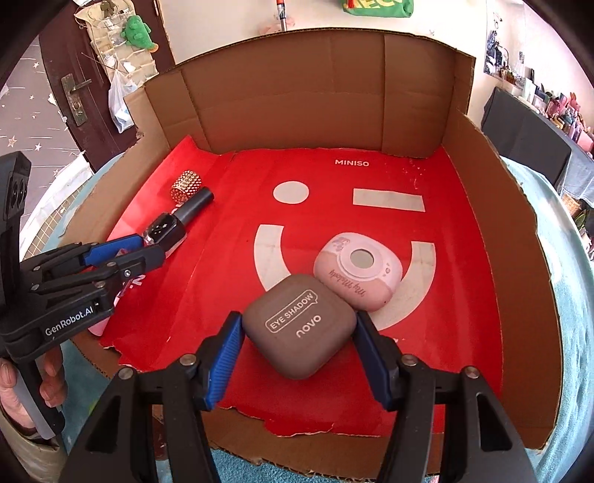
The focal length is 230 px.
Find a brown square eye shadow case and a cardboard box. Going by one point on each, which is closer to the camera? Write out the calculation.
Brown square eye shadow case: pixel (300, 322), depth ≈ 10.4 cm
Cardboard box: pixel (390, 93), depth ≈ 15.7 cm
Comparison: 10.4 < 15.7
Closer: brown square eye shadow case
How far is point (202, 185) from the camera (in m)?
0.224
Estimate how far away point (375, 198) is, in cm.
18.5
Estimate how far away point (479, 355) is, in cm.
9.3
